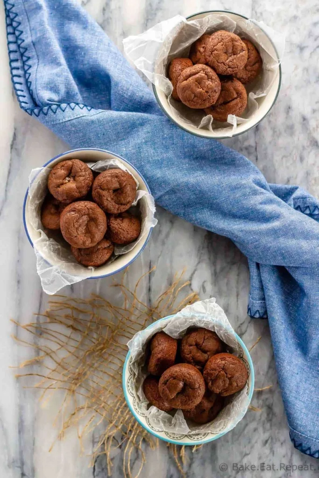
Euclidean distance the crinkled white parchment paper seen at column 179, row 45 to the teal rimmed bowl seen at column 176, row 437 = 38.1 cm.
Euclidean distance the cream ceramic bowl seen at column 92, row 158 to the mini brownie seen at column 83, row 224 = 7.5 cm.
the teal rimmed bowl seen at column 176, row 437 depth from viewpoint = 62.3 cm.
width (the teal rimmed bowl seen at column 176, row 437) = 12.4 cm.
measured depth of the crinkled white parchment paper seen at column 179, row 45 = 64.7 cm.
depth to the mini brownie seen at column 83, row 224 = 60.4 cm.
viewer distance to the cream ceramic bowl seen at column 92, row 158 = 64.1 cm.
